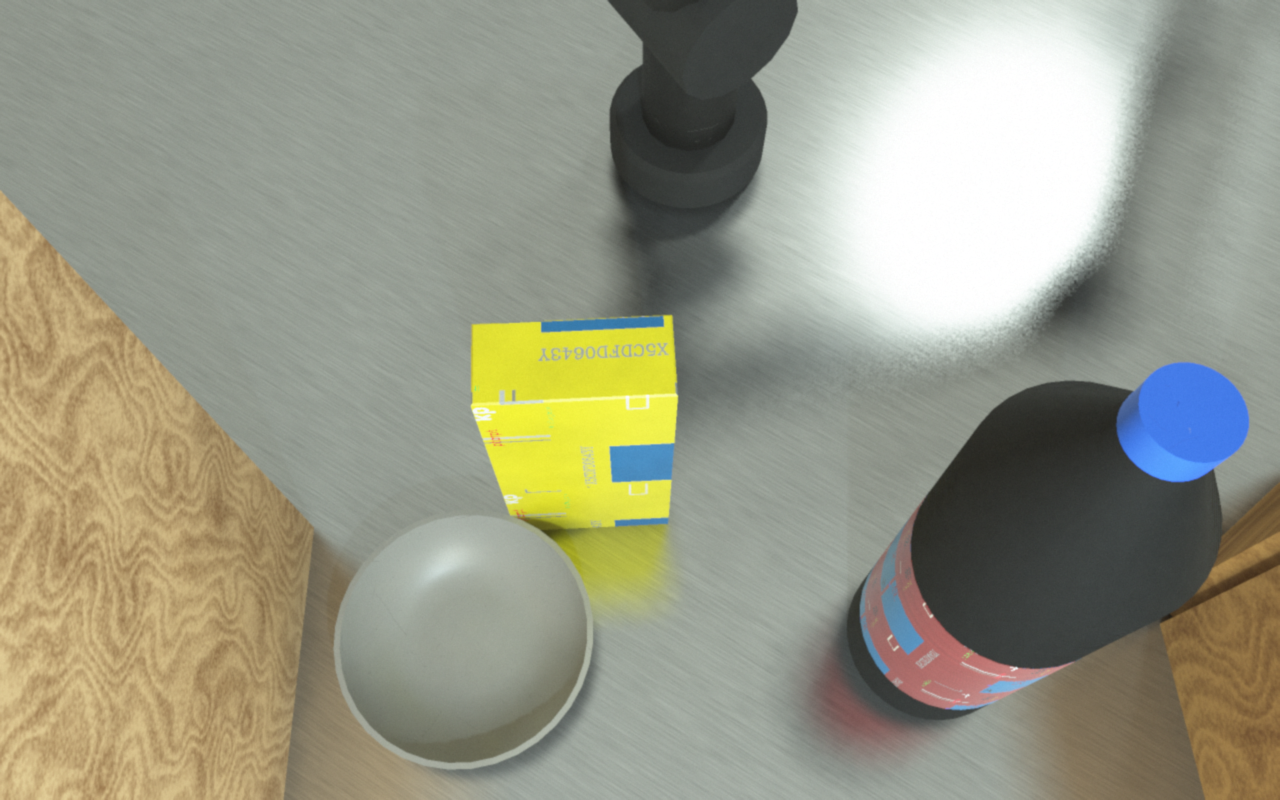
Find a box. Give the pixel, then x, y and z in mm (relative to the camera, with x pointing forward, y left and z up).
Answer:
[578, 418], at (476, 26, -8)

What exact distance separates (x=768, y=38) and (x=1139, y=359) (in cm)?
28.6

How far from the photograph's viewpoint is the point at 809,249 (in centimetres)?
69.2

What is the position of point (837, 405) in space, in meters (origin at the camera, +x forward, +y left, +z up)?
(0.652, -0.113, -0.003)

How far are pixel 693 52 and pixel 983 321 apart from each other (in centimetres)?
24.2

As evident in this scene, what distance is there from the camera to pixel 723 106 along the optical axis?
65.0cm

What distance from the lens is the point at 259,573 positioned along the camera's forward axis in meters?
0.535

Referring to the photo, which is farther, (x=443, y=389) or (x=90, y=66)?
(x=90, y=66)

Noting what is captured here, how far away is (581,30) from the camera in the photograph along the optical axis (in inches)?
29.79

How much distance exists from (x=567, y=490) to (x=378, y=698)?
0.468 ft

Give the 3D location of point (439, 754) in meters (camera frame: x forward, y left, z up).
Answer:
(0.556, 0.098, -0.173)

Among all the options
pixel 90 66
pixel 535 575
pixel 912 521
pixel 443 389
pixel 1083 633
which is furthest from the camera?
pixel 90 66

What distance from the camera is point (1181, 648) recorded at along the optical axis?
22.93 inches

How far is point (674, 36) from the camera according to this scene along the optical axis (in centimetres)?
56.7

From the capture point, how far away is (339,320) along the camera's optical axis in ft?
2.210

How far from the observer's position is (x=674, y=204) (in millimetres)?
697

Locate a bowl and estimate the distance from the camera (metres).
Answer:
(463, 639), 0.597 metres

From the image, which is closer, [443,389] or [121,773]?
[121,773]

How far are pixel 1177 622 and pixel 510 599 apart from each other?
34.5cm
